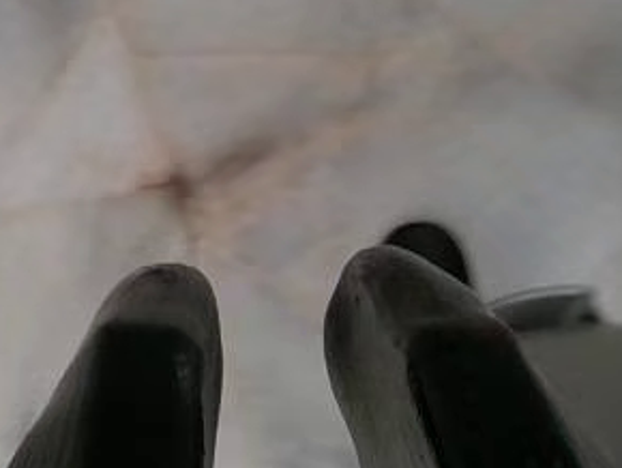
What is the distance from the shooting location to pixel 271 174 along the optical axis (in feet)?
2.136

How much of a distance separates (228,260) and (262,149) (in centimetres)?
8.7

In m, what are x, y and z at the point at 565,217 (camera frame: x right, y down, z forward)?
(0.183, -0.011, 0.655)

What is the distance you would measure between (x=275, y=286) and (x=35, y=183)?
0.199m

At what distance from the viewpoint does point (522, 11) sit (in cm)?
65.7

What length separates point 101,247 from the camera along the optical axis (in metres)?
0.649

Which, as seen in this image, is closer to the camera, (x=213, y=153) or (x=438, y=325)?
(x=438, y=325)

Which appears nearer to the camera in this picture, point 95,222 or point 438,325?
point 438,325

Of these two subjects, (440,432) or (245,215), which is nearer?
(440,432)

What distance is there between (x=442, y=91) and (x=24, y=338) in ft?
1.198

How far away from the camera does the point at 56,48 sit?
647mm

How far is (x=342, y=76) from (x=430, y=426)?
601mm

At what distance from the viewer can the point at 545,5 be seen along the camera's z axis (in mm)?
657

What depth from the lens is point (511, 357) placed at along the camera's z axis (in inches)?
2.92

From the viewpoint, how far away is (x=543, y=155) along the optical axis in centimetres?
65.5

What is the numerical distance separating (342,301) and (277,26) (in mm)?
577

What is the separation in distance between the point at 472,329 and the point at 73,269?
603 mm

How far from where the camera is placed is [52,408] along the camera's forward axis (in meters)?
0.074

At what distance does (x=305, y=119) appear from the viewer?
2.139 feet

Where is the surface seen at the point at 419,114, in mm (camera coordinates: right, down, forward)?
(79, -87, 653)

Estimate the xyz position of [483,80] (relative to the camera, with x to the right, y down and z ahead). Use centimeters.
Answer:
(12.5, -11.2, 65.5)
